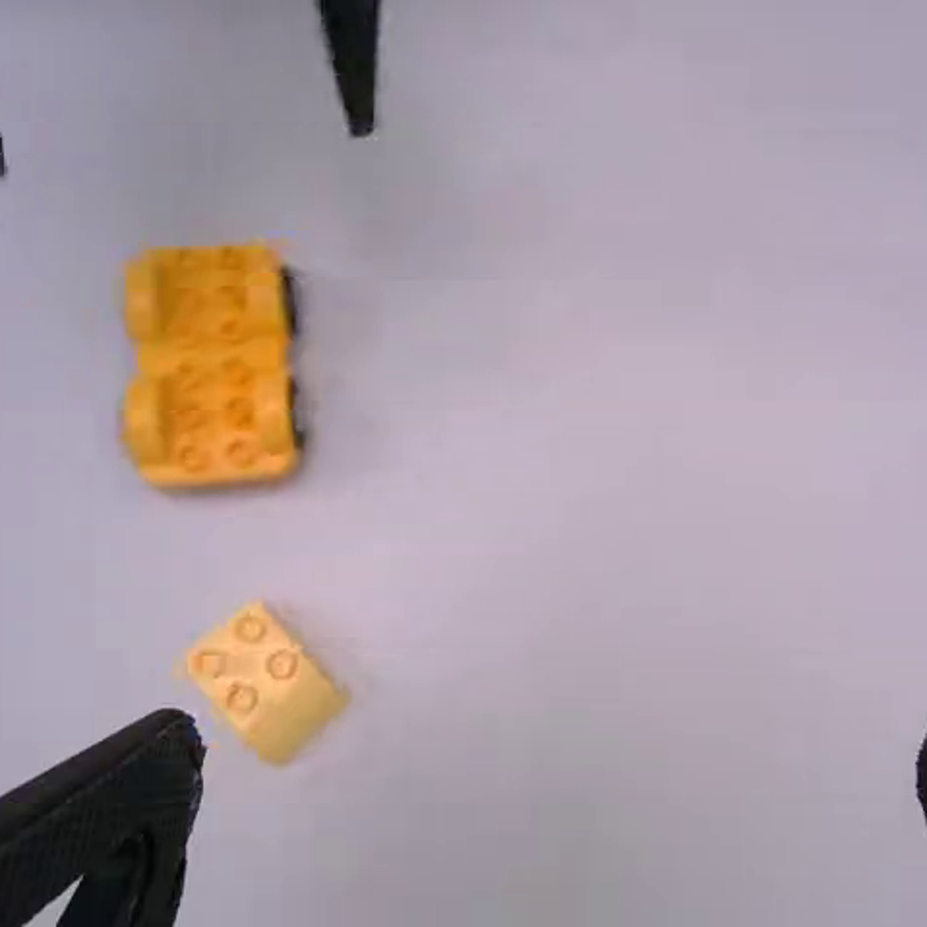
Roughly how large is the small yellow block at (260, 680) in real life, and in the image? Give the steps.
Real span ≈ 4.8 cm
Endpoints: (215, 630), (312, 736)
Apparent span = √((312 − 215)² + (736 − 630)²) = 144 px
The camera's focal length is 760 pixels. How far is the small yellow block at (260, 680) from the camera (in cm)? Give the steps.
Depth = focal length × real span ÷ apparent span = 760 × 4.8 ÷ 144 = 25.3 cm
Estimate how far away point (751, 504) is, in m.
0.32
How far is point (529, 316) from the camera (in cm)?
33.1
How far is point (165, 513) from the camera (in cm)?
28.0
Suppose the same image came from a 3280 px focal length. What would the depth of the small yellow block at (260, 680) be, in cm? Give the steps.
Depth = focal length × real span ÷ apparent span = 3280 × 4.8 ÷ 144 = 109.3 cm
